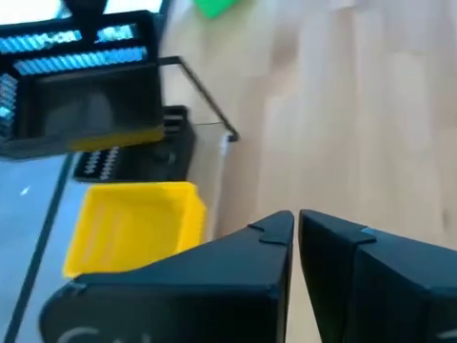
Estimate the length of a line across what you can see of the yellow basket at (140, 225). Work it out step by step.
Physical size ≈ 15.8 cm
Opposite edges: (74, 232), (205, 216)
Apparent size = √((205 - 74)² + (232 - 216)²) = 132 px
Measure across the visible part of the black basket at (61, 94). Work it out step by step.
Physical size ≈ 10.9 cm
Opposite edges: (53, 20), (66, 151)
Apparent size = √((66 - 53)² + (151 - 20)²) = 132 px
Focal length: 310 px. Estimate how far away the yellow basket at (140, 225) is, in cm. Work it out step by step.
Distance = focal length × physical size / apparent size = 310 × 15.8 / 132 = 37.1 cm
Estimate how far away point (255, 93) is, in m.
0.514
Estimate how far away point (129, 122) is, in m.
0.281
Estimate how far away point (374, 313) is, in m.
0.048
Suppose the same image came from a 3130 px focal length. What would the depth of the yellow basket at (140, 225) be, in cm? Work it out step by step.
Distance = focal length × physical size / apparent size = 3130 × 15.8 / 132 = 374.7 cm
